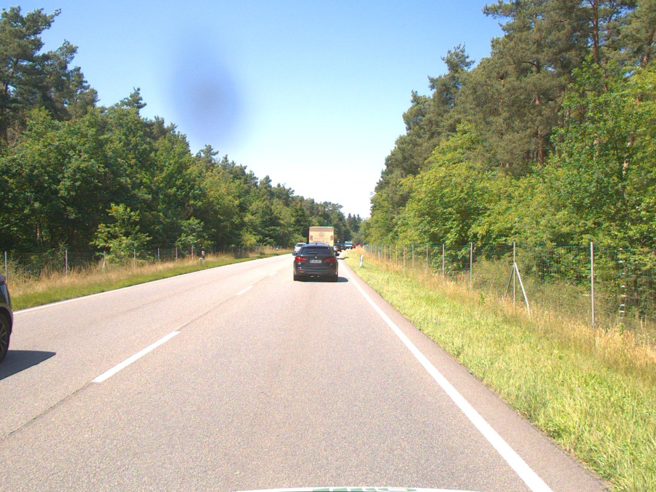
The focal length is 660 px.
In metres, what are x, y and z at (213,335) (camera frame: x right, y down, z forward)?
(-1.91, 1.41, 11.03)

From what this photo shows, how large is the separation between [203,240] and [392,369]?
163 ft

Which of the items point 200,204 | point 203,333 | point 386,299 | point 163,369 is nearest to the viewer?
point 163,369

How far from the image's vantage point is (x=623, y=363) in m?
8.30

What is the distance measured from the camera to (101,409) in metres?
6.11

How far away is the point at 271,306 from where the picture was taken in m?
16.0

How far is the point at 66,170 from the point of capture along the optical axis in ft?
139

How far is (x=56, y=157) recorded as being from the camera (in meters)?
42.8

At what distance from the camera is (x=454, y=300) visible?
17534 mm

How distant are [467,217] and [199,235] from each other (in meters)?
31.2

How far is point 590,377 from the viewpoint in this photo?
295 inches

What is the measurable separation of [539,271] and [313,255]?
10561mm

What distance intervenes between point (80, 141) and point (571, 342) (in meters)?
39.2

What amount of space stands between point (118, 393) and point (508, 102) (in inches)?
1770

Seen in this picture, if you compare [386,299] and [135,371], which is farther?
[386,299]

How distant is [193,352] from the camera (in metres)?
9.22

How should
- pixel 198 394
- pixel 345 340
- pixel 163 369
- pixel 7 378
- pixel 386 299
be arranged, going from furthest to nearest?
pixel 386 299 → pixel 345 340 → pixel 163 369 → pixel 7 378 → pixel 198 394

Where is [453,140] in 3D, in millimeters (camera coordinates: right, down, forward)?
(9848, -7860, 51937)

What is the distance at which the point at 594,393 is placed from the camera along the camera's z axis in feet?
21.5

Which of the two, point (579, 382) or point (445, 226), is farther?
point (445, 226)

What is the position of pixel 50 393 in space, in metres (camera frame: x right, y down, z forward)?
(-2.80, 1.42, 6.69)

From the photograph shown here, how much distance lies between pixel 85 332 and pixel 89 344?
4.96 feet

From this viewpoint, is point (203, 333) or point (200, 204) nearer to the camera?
point (203, 333)
